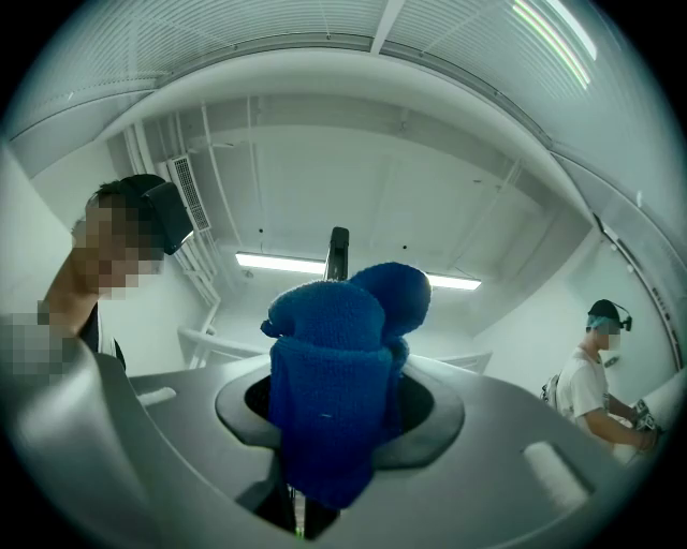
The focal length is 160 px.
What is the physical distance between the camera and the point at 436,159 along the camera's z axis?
138.5cm

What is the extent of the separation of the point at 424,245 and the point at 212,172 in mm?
2985

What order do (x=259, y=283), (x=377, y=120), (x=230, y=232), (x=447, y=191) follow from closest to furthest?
(x=377, y=120), (x=447, y=191), (x=230, y=232), (x=259, y=283)

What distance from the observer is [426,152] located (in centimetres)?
135.8

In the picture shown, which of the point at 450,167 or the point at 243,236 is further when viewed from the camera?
the point at 243,236

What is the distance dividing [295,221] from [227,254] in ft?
4.045

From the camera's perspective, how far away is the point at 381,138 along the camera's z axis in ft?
4.362

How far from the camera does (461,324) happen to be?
8.430 ft

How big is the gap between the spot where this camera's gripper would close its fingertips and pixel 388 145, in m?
1.885

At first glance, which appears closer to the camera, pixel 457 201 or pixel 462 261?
pixel 457 201

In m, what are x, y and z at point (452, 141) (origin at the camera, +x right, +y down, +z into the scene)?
(1.158, -1.343, 1.213)

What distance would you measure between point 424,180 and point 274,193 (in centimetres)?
177.0

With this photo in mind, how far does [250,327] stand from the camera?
2.286 metres

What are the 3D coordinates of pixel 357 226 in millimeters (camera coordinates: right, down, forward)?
(218, -562, 2073)

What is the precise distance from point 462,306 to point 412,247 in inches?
75.04

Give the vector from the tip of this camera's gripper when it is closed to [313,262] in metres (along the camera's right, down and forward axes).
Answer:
(-0.284, -0.131, 1.590)

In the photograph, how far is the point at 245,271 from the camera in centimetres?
211.6

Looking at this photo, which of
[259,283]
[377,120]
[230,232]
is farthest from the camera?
[259,283]

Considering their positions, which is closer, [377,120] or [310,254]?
[377,120]

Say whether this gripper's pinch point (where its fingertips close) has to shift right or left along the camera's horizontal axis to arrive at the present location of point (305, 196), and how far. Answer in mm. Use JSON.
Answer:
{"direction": "left", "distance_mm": 425}

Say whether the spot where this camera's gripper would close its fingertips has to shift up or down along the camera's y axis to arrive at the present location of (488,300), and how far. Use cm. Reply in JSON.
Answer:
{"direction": "down", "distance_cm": 49.5}

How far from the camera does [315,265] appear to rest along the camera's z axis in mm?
1723

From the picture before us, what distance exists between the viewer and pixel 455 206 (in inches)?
67.50

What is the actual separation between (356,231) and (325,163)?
36.32 inches

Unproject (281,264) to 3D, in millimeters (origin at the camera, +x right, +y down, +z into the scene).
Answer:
(-654, -56, 1710)

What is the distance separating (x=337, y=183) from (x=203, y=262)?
2.058m

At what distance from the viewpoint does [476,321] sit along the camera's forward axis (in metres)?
2.422
